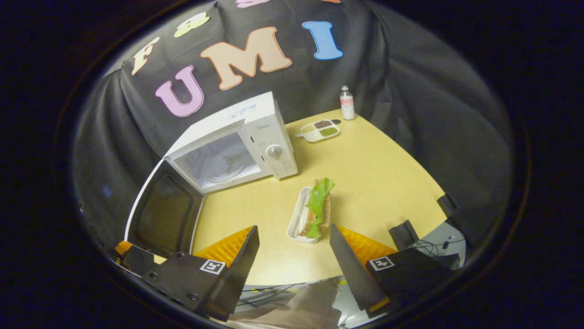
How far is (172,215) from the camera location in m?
0.329

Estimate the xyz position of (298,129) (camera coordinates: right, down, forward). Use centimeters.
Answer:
(3.3, -21.8, 68.7)

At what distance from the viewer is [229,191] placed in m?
0.513

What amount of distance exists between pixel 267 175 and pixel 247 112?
25.8cm

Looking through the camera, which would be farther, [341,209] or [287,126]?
[287,126]

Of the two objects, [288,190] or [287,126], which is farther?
[287,126]

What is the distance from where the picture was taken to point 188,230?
0.367 m

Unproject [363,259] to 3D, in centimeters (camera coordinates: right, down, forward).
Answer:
(5.0, 7.1, 7.2)

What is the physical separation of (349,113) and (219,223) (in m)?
0.728

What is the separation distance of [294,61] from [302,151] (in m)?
0.490

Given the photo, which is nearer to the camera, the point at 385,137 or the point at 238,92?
the point at 385,137

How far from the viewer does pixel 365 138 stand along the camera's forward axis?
51.1cm

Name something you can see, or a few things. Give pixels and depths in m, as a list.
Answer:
- white microwave [255, 132]: 0.338 m
- small bottle [346, 103]: 0.551 m
- wooden table [387, 182]: 0.354 m
- divided dish [320, 130]: 0.615 m
- lettuce sandwich [315, 208]: 0.242 m

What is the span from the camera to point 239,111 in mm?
401

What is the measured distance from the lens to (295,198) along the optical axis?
16.41 inches

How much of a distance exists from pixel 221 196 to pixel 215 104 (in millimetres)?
490

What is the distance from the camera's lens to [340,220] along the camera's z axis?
0.326 metres

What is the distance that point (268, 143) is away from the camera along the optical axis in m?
0.366
